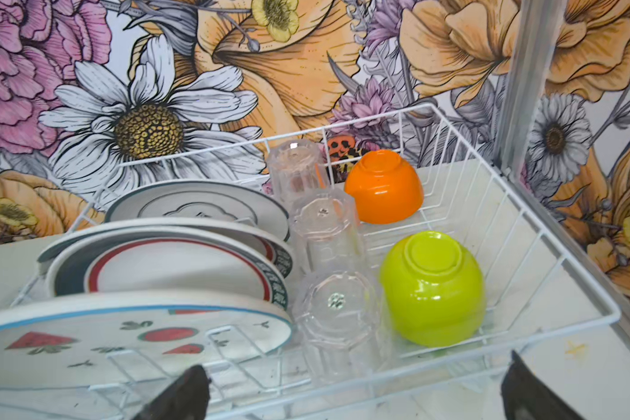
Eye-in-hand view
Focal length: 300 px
Operator: If the camera turned toward the watermelon-print plate @ (110, 336) and badly overshot, from which edge of the view would the watermelon-print plate @ (110, 336) leave, right or left? Answer in JSON.
Robot: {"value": "right"}
Operator: What sign is the watermelon-print plate @ (110, 336)'s horizontal offset from centre if leftward counts as positive, positive or negative? Answer in JSON.
Robot: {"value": "positive"}
Operator: Which half of the frame is the better place to drop a tool that must not touch the upturned lime-green bowl @ (433, 290), left or right? Answer in JSON.
Robot: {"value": "left"}
